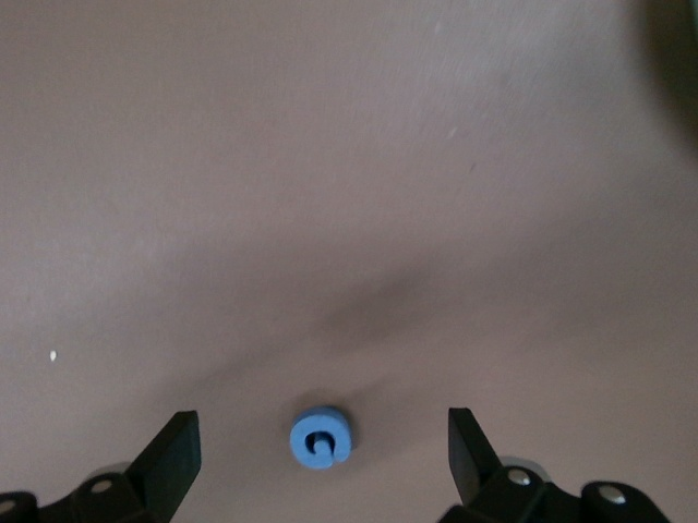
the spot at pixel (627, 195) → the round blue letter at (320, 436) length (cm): 19.1
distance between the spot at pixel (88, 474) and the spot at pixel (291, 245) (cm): 17.3
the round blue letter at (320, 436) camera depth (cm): 21.9
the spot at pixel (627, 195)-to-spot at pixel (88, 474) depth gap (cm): 3.5
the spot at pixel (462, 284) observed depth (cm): 20.6
